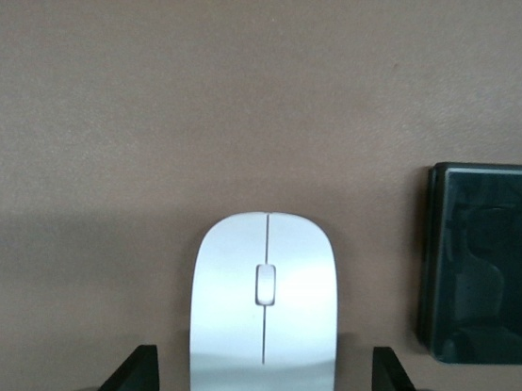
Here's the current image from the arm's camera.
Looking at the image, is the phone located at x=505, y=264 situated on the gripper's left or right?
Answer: right
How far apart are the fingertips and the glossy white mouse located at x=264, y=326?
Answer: 1.6 in
